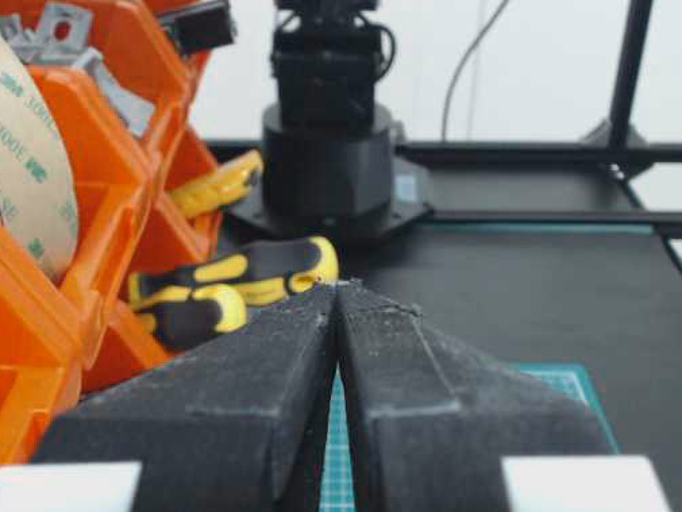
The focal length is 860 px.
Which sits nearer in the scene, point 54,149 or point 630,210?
point 54,149

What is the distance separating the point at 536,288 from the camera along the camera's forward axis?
71.5 centimetres

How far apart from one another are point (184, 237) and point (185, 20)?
107 millimetres

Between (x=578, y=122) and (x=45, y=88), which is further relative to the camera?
(x=578, y=122)

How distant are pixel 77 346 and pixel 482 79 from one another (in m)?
1.899

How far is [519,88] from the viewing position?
80.61 inches

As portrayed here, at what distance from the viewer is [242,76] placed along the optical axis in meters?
1.937

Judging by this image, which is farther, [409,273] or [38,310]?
[409,273]

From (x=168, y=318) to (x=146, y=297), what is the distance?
2.3 cm

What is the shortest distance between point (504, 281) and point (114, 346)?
0.447 metres

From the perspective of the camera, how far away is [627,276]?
73.4 centimetres

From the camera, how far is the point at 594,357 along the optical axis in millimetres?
634

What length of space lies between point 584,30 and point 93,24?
181.2cm

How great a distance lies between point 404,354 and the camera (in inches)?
3.91

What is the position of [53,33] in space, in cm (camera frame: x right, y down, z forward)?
(-12.1, -9.4, 36.3)

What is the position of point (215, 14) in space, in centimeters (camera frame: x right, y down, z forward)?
(-6.1, -11.7, 41.8)

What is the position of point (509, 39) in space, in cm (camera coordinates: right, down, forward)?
(39.1, -50.0, 198.8)

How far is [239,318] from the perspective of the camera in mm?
370

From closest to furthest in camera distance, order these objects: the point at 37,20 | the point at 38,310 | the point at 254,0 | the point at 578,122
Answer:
the point at 38,310 < the point at 37,20 < the point at 254,0 < the point at 578,122

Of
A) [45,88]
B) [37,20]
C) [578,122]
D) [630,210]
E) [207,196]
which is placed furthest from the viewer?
[578,122]

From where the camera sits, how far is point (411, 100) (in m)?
2.016

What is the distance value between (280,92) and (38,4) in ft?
1.269

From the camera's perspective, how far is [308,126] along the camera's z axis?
0.762m
